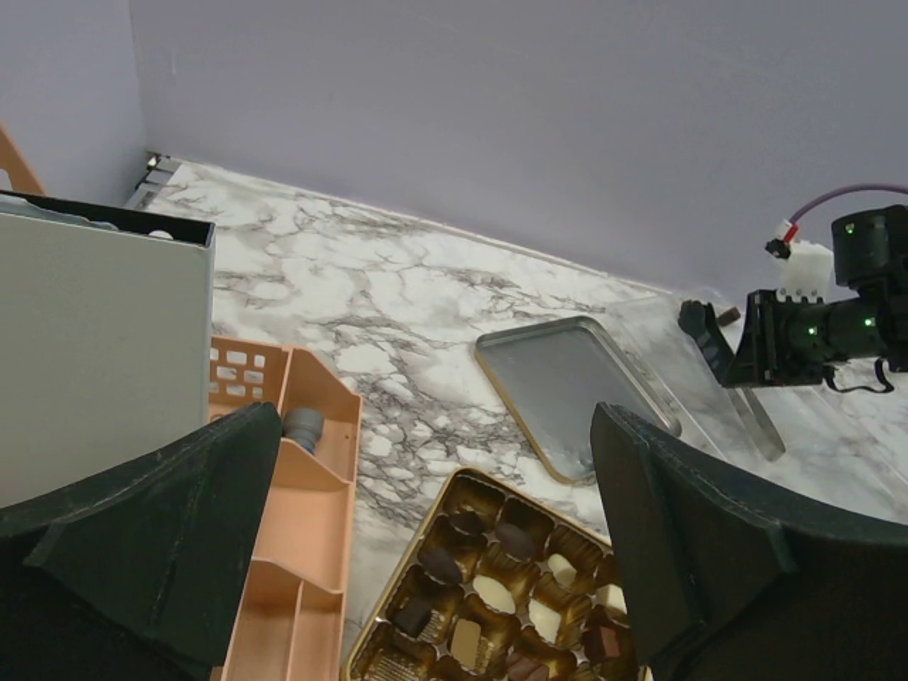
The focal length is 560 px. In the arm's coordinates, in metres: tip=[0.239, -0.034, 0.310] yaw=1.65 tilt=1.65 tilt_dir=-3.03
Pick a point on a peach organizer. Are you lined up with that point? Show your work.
Peach organizer: at (270, 634)
Spot straight below the gripper: below the image
Error right in the image ≈ -0.032 m
Error up in the image ≈ 0.027 m
Image right, in the arm's axes = (cos(yaw), sin(yaw)) = (cos(1.65), sin(1.65)) = (-0.079, 0.997)
Image up, in the arm's axes = (-sin(yaw), cos(yaw)) = (-0.997, -0.079)
Move = error right × image right + error up × image up = -0.032 × (-0.079, 0.997) + 0.027 × (-0.997, -0.079) = (-0.024, -0.034) m
Goal = tip + move = (0.239, -0.034) + (-0.024, -0.034) = (0.215, -0.068) m
Length of the move = √((-0.024)² + (-0.034)²) = 0.042 m
Lined up (within 0.02 m)? 0.042 ≥ 0.02, so no
